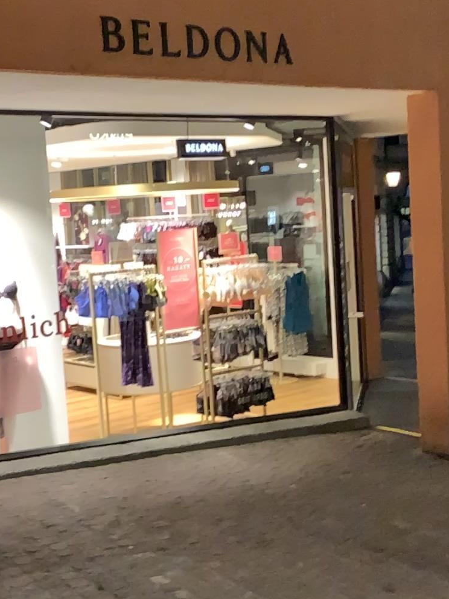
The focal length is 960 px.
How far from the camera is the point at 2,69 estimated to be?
4.47 m

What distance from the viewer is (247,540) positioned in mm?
4752

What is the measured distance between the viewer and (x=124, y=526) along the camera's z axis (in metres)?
4.91

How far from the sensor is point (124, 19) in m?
4.89

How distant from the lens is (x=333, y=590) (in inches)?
163
